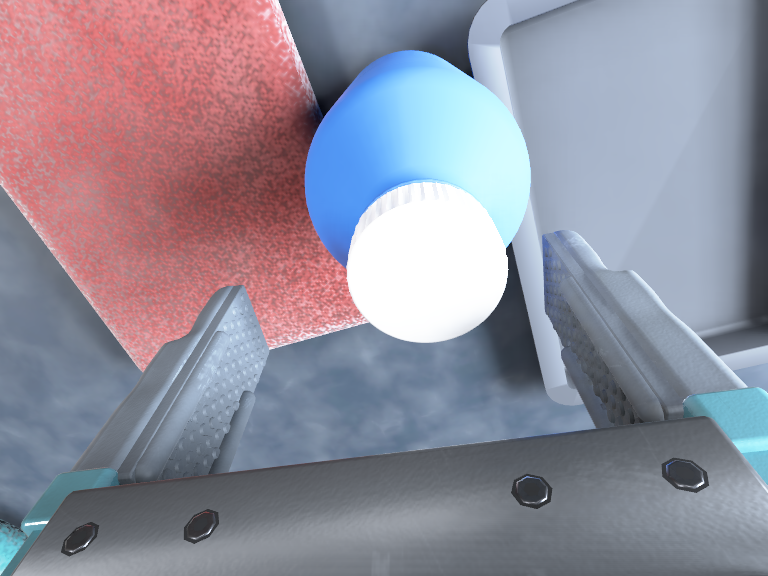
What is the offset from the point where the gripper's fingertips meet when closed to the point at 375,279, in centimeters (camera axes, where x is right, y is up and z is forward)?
(-0.6, 0.5, -3.2)

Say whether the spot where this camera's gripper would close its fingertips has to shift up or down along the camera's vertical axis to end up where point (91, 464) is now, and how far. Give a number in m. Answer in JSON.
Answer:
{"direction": "down", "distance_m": 0.031}

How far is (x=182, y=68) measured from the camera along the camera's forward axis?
0.861 ft

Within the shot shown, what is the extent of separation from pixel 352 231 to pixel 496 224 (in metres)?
0.05

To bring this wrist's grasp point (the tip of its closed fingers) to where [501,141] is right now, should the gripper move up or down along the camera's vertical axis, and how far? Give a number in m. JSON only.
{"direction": "up", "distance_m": 0.053}

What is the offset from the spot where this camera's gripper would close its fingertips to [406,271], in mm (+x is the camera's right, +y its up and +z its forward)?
(2, 7, -34)

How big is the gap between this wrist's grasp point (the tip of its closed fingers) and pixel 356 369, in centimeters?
27.3

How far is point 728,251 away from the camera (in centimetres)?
34.9

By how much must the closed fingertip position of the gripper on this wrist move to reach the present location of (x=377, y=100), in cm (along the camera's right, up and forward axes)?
(-0.6, 6.6, 0.3)

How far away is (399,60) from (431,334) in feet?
0.45

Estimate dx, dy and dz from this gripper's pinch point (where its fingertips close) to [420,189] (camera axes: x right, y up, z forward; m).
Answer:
(0.006, 0.028, -0.033)

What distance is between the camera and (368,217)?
12.0cm

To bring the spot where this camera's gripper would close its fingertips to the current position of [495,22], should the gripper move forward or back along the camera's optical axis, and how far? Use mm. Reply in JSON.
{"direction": "forward", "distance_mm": 103}

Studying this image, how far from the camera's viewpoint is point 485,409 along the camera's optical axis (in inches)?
17.13

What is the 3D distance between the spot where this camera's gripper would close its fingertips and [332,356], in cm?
26.7

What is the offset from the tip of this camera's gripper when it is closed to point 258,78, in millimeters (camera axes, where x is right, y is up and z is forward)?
(-75, 122, 111)

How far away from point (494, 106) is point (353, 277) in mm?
86

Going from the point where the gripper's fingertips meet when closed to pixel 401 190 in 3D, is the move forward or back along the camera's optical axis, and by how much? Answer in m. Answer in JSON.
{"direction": "back", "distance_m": 0.031}

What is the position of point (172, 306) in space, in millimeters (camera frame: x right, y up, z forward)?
(-155, -14, 340)

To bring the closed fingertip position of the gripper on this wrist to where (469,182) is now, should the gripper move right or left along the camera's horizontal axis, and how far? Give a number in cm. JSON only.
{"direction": "right", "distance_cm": 2.3}
